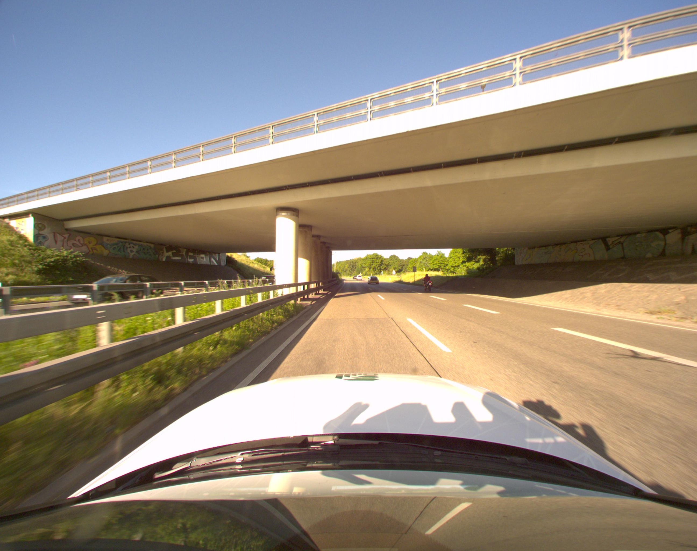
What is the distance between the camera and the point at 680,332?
20.9ft

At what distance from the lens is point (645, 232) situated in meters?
19.4

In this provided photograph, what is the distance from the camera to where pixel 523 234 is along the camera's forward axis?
2238cm

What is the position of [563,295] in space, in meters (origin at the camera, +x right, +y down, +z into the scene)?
(13.23, 1.34, 16.39)

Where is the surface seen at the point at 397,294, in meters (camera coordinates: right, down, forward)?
(3.66, 1.67, 21.88)

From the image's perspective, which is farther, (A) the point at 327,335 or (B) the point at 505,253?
(B) the point at 505,253

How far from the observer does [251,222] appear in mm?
19092

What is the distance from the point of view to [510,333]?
6.70 metres

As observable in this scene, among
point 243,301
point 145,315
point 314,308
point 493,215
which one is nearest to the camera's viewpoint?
point 145,315

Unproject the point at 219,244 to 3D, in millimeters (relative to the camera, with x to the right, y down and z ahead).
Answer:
(-18478, -3971, 36007)

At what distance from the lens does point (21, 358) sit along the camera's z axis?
9.69ft

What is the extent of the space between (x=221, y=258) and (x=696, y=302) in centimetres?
6057

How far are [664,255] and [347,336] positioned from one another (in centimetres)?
2340

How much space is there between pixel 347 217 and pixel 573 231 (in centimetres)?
1780

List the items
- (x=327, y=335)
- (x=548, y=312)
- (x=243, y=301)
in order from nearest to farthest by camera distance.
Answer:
(x=327, y=335), (x=243, y=301), (x=548, y=312)

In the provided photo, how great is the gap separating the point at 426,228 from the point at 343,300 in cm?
893

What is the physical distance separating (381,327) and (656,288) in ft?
46.2

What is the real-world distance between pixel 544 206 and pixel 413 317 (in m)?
9.99

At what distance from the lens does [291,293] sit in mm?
12071

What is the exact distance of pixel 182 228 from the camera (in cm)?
2283

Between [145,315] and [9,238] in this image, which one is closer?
[145,315]

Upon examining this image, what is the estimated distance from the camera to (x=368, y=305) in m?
14.1

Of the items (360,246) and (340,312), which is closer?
(340,312)
